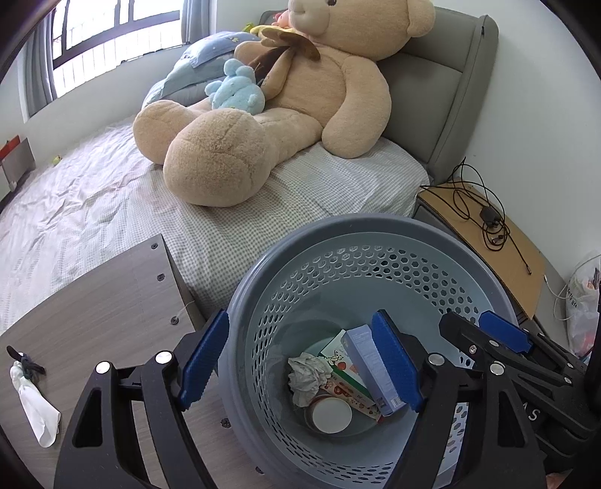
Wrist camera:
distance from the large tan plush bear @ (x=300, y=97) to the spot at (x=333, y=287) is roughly 23.2 in
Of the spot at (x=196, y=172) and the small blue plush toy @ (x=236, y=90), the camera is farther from the small blue plush toy @ (x=236, y=90).
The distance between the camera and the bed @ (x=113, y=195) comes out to 17.4 in.
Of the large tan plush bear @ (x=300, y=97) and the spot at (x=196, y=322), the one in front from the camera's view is the spot at (x=196, y=322).
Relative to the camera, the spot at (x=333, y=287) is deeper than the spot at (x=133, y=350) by 5.5 in.
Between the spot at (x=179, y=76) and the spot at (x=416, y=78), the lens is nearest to the spot at (x=416, y=78).
